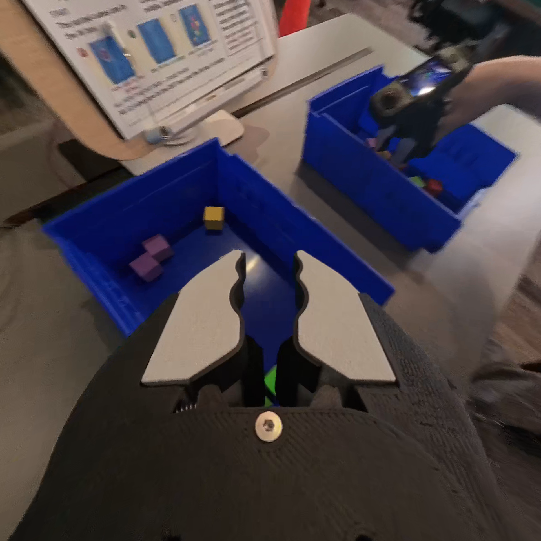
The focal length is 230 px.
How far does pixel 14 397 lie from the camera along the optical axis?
241mm

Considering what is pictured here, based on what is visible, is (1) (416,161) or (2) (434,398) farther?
(1) (416,161)

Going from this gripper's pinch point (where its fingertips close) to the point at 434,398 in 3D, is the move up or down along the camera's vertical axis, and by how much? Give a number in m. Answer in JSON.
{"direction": "down", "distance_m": 0.042}

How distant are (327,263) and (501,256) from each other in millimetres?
364

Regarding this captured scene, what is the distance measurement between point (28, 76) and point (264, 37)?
1.006 feet

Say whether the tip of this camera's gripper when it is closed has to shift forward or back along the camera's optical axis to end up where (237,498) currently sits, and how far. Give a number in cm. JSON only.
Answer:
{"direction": "back", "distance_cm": 10.3}

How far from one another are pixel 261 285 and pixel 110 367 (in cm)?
26.1

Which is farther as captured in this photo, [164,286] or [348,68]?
[348,68]

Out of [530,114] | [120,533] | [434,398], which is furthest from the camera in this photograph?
[530,114]

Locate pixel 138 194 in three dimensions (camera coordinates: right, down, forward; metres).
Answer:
(-0.151, -0.086, 0.259)

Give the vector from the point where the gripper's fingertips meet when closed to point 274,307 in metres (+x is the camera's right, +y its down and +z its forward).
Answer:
(0.007, 0.061, 0.171)

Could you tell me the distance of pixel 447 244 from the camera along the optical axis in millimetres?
400

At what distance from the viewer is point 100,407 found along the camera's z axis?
0.186 ft

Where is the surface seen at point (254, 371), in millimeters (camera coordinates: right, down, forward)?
(-19, 123, 276)

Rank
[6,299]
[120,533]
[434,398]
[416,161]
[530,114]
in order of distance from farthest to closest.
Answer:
1. [416,161]
2. [530,114]
3. [6,299]
4. [434,398]
5. [120,533]

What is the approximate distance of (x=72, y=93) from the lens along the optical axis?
0.708ft

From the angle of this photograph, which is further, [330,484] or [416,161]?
[416,161]

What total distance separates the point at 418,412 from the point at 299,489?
1.36 inches

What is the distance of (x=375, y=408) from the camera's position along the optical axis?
0.056 meters

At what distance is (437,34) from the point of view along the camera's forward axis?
164.2 centimetres

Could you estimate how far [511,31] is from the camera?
1.212m

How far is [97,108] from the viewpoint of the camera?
231 millimetres

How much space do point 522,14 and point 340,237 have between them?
179.3 cm

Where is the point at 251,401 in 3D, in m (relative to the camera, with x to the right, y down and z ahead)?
(-0.022, 0.151, 0.262)

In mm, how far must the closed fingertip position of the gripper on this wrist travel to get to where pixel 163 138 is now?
229

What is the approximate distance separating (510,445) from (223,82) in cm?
60.1

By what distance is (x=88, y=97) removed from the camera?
22.4 centimetres
